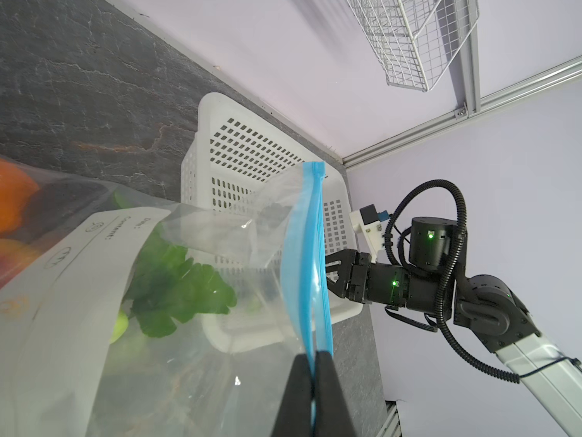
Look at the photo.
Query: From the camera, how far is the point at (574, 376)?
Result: 0.276 metres or so.
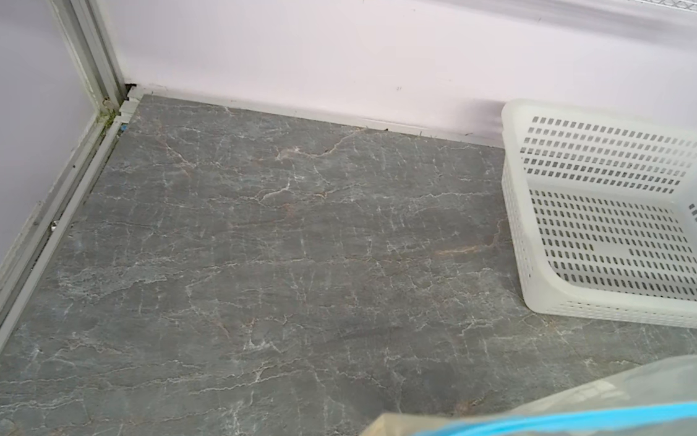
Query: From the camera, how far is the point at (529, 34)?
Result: 0.534 metres or so.
